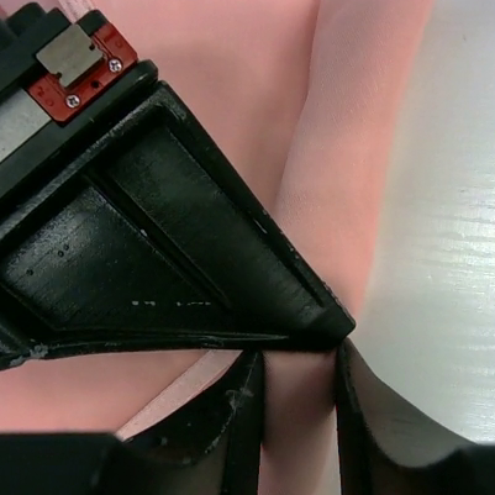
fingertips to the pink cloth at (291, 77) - 9cm
